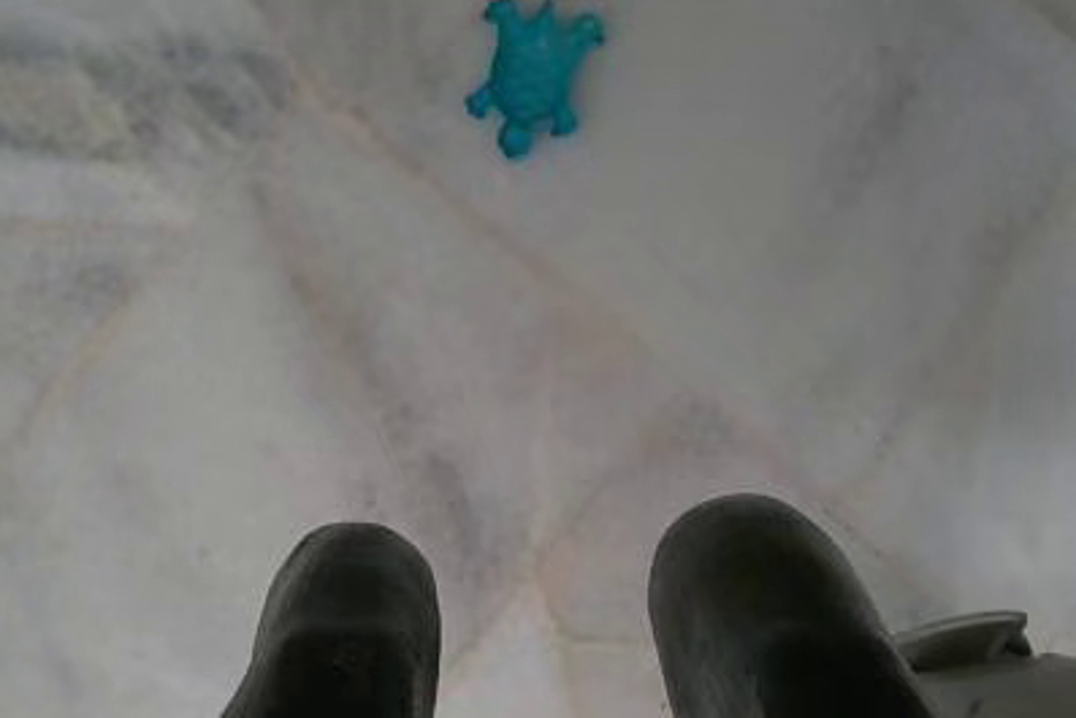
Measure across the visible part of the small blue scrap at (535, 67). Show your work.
True span: about 9.1 cm
Edge pixels: (517, 157), (549, 1)
Span in the image = sqrt((549 - 517)^2 + (157 - 1)^2) = 159 px
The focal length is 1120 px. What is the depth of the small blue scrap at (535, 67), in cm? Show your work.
Distance = focal length * true span / span in the image = 1120 * 9.1 / 159 = 64.1 cm
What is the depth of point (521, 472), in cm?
65.5
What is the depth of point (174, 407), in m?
0.69
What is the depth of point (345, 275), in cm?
66.7
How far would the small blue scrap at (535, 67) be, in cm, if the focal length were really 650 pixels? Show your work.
Distance = focal length * true span / span in the image = 650 * 9.1 / 159 = 37.2 cm
